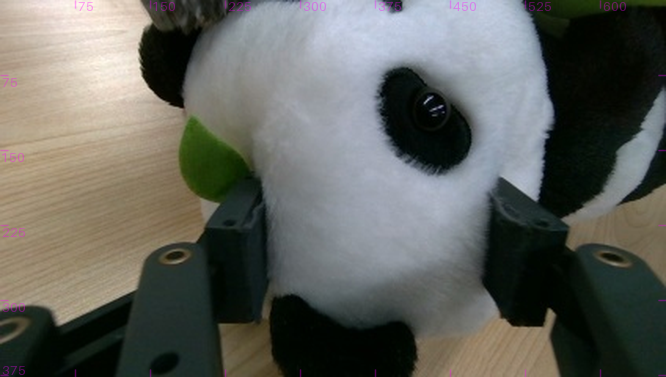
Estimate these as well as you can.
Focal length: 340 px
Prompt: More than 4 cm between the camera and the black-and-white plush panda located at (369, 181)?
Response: yes

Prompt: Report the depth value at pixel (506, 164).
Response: approx. 8.9 cm

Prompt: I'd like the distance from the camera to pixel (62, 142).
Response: approx. 14.6 cm

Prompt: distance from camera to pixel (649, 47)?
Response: approx. 9.4 cm

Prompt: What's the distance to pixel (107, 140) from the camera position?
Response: approx. 15.3 cm

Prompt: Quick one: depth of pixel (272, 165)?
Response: approx. 8.6 cm

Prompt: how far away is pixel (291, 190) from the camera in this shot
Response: approx. 8.8 cm

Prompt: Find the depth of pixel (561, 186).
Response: approx. 11.2 cm

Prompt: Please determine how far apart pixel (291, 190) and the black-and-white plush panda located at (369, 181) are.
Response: approx. 2.0 cm

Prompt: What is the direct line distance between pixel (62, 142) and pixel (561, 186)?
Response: approx. 19.7 cm

